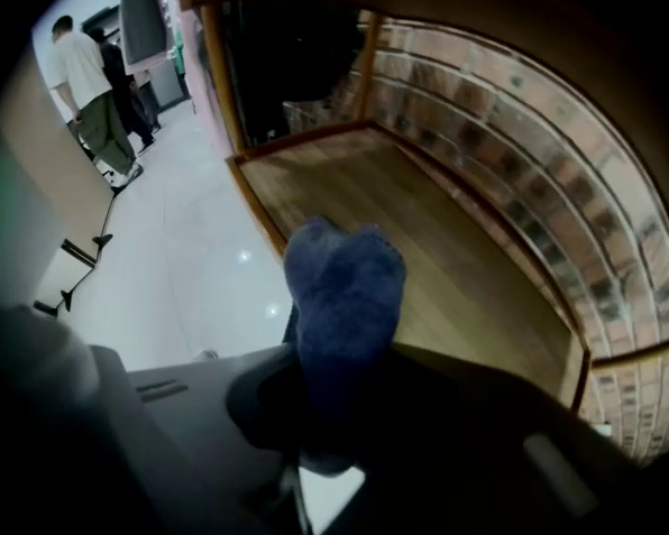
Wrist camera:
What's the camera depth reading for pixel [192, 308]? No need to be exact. 55 centimetres
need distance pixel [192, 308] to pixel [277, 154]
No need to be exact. 66 centimetres
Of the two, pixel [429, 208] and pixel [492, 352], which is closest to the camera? Pixel [492, 352]
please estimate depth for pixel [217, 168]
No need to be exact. 89 centimetres
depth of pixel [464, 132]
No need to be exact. 20 centimetres
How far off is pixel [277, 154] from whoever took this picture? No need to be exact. 22 centimetres
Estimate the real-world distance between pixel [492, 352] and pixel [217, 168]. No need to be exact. 141 centimetres
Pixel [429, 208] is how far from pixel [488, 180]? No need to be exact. 17 centimetres
